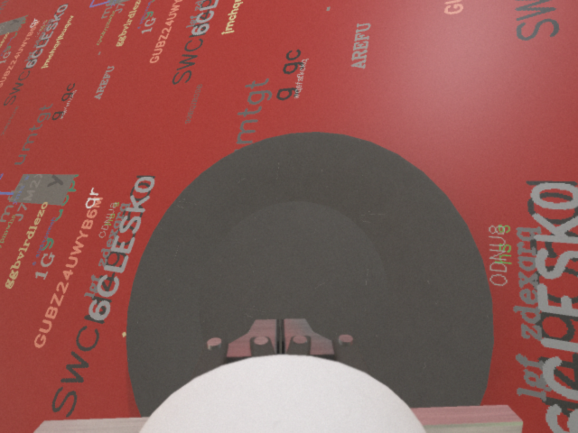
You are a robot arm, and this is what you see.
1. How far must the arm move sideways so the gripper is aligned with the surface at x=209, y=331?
Left by 2.0 inches.
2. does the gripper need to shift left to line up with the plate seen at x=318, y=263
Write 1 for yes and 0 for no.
0
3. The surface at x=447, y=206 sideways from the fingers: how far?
Right by 3.9 inches.
